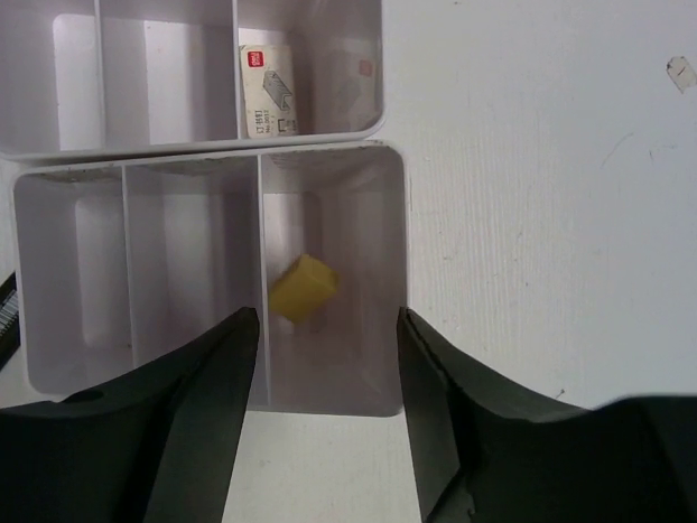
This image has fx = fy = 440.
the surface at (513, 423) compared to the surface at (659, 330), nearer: the surface at (513, 423)
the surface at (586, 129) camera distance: 324 mm
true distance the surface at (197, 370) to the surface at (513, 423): 65 mm
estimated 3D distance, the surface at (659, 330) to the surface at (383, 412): 308 mm
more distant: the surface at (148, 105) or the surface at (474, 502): the surface at (148, 105)
